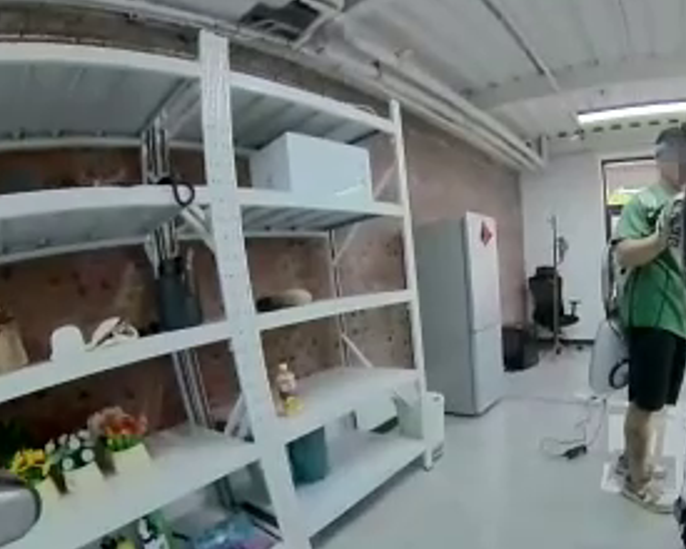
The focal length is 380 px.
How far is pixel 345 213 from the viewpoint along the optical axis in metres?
1.709

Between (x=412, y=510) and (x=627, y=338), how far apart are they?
1.232 metres

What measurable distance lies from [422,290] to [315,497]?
1.658 metres

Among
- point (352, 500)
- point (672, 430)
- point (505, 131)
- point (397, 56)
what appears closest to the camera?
point (352, 500)

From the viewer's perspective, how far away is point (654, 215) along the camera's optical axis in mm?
1178

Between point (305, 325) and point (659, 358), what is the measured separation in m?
1.767

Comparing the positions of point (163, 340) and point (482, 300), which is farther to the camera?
point (482, 300)

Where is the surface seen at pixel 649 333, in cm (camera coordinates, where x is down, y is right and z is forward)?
(15.0, 117.2, 116.4)

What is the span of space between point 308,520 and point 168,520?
668mm

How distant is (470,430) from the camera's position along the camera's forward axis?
2.251 meters

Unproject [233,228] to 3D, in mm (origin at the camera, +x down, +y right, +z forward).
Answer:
(-148, -336, 1223)

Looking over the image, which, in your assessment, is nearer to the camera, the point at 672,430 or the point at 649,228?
the point at 649,228

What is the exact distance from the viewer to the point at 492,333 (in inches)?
103.13

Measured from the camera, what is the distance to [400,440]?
6.255ft

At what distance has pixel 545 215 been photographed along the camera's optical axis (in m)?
4.613

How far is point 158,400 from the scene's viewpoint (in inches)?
60.45

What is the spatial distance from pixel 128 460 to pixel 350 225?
163.8 cm

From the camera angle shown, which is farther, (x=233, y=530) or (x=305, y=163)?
(x=305, y=163)

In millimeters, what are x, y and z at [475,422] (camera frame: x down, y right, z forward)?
(1009, 915, 2373)

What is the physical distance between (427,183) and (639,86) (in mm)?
2176

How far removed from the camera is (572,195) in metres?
4.393

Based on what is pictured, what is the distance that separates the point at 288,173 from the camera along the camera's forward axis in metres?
1.484

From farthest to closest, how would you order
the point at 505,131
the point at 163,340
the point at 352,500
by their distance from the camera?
the point at 505,131, the point at 352,500, the point at 163,340
